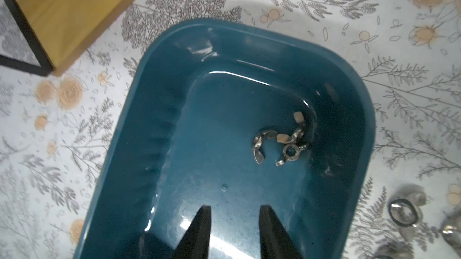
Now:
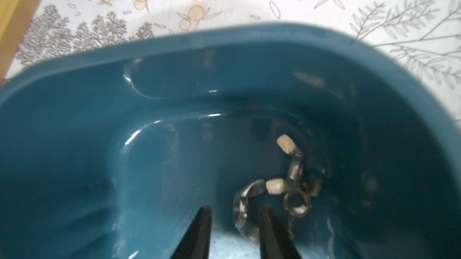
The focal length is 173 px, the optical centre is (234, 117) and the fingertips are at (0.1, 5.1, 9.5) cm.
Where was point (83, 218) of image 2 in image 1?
[166, 106]
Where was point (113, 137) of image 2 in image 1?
[196, 70]
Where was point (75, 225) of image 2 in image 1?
[164, 108]
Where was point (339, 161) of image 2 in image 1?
[325, 136]
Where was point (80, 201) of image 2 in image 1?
[169, 96]
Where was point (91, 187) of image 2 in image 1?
[175, 92]
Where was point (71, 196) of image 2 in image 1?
[168, 92]
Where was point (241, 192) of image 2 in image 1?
[261, 132]
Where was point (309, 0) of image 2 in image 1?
[349, 37]
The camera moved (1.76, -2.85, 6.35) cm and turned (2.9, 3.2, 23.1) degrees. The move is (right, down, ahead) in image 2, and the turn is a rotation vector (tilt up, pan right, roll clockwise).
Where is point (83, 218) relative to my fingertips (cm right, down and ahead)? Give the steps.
Match in image 1: (166, 106)
Lens distortion: small
Corrected for the turn = (166, 106) rotated by (-2.9, -3.2, -23.1) degrees = (158, 145)
Disparity in x = 158 − 83 = 75 px
Pixels from centre = 158 − 234 = -76 px
Depth = (focal length × move right − pixels from centre × move ahead) ÷ disparity = (173 × 1.76 − (-76) × 6.35) ÷ 75 = (304.48 − (-482.6)) ÷ 75 = 787.08 ÷ 75 = 10.5 cm
Right of the camera ≈ -9.2 cm
Down from the camera ≈ 5.8 cm
From the fingertips = (right, down, depth) − fingertips = (-9.2, 5.8, 10.5) − (0.1, 5.1, 9.5) = (-9.3, 0.7, 1.0) cm
Is that point where the fingertips would close? no
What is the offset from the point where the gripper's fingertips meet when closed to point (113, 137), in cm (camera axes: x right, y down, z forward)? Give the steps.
Match in image 1: (196, 70)
Lens distortion: small
Corrected for the turn = (196, 70) rotated by (-2.9, -3.2, -23.1) degrees = (173, 99)
Disparity in x = 173 − 113 = 60 px
Pixels from centre = 173 − 234 = -61 px
Depth = (focal length × move right − pixels from centre × move ahead) ÷ disparity = (173 × 1.76 − (-61) × 6.35) ÷ 60 = (304.48 − (-387.35)) ÷ 60 = 691.83 ÷ 60 = 11.5 cm
Right of the camera = (x − centre x) × depth ÷ focal length = (113 − 234) × 11.5 ÷ 173 = -8.0 cm
Down from the camera = (y − centre y) × depth ÷ focal length = (137 − 117) × 11.5 ÷ 173 = 1.3 cm
From the fingertips = (right, down, depth) − fingertips = (-8.0, 1.3, 11.5) − (0.1, 5.1, 9.5) = (-8.1, -3.8, 2.0) cm
Is that point where the fingertips would close? no
